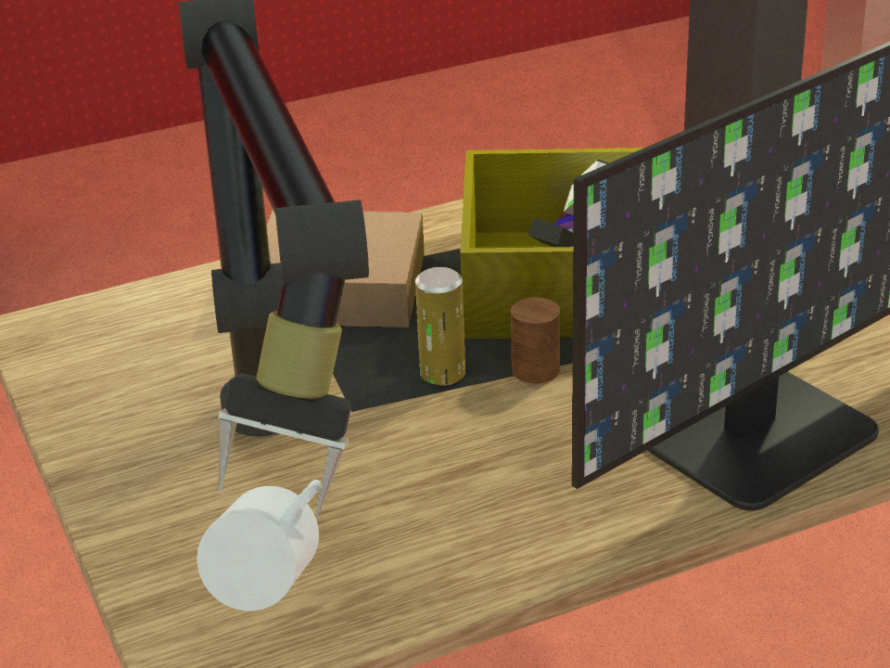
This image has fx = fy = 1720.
Of the block @ (551,234) and the mug @ (259,546), is the latter farther from the camera?
=> No.
What's the depth to the can @ (440,326) in cm? Roughly is fine. Write numbers in words.
=> One hundred ninety-four centimetres.
The cylinder @ (535,340) or pixel (415,596): which one is nearer the camera?
=> Pixel (415,596).
How far away from the viewer does pixel (849,346) sit in cm? Roughly is fine. Write numbers in words.
=> Two hundred three centimetres.
